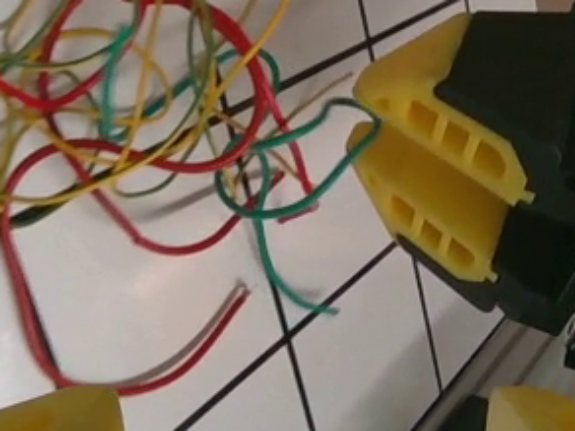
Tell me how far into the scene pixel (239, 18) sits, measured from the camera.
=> 29.9 cm
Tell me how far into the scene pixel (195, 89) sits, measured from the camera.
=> 28.3 cm
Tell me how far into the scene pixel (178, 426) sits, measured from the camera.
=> 29.4 cm
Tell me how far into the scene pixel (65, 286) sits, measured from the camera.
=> 25.2 cm
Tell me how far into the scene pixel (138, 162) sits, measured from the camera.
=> 25.8 cm
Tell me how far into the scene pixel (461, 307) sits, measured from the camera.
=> 44.8 cm
